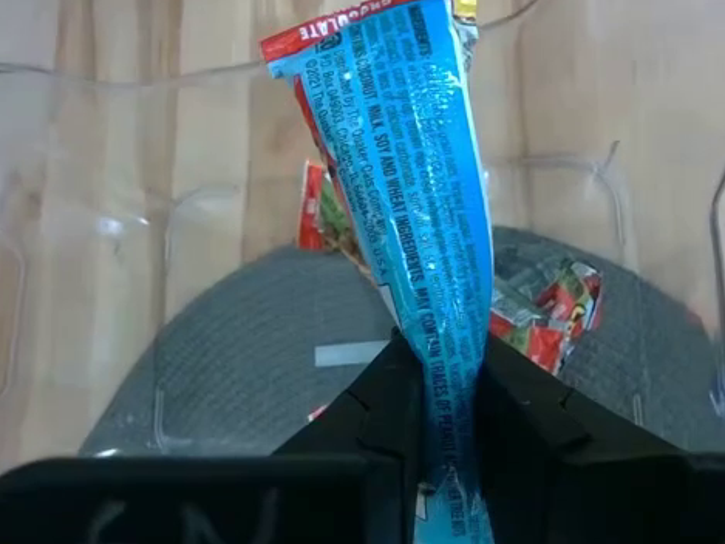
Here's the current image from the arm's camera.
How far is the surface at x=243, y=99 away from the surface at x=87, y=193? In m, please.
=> 0.107 m
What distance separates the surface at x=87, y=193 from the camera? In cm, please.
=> 29.9 cm
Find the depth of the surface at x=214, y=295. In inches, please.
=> 10.3 in
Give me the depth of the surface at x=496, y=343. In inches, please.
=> 3.7 in
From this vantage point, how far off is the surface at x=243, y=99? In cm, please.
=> 27.3 cm
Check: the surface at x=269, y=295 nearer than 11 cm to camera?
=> Nope
